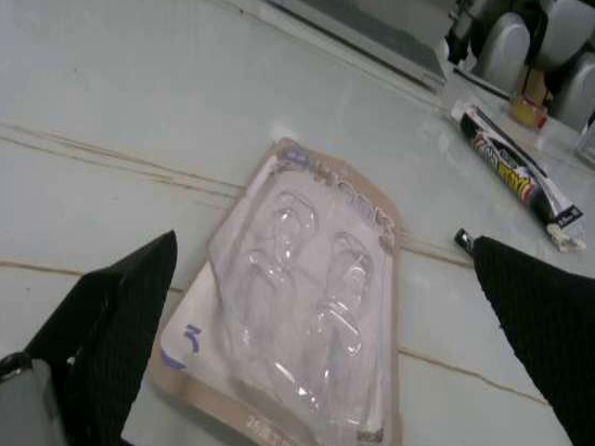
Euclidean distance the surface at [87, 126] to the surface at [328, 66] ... 31.2 cm
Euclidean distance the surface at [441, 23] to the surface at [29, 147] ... 233.1 cm
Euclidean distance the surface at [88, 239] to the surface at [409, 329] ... 17.8 cm
